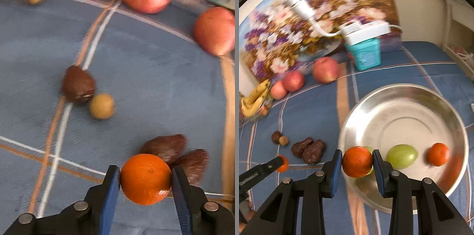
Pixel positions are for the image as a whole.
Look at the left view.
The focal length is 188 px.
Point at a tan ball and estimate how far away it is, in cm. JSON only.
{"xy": [102, 106], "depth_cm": 17.0}
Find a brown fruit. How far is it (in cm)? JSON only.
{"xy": [78, 88], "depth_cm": 16.4}
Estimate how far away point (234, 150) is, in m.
0.232
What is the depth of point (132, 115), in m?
0.199
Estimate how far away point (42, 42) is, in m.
0.188
